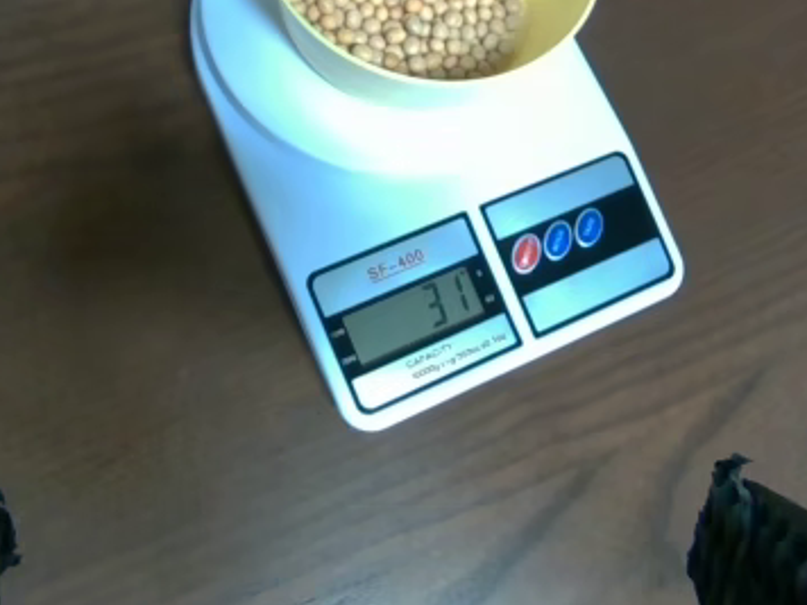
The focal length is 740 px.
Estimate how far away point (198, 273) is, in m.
0.286
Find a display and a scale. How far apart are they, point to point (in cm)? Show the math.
Display: at (438, 304), depth ≈ 27.6 cm
Scale: at (465, 225), depth ≈ 28.2 cm
Gap across the image ≈ 3.2 cm
Depth gap = 28.2 - 27.6 = 0.6 cm
Distance = sqrt(gap across the image^2 + depth gap^2) = sqrt(3.2^2 + 0.6^2) = 3.3 cm
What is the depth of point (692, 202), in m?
0.322
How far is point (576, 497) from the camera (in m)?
0.283
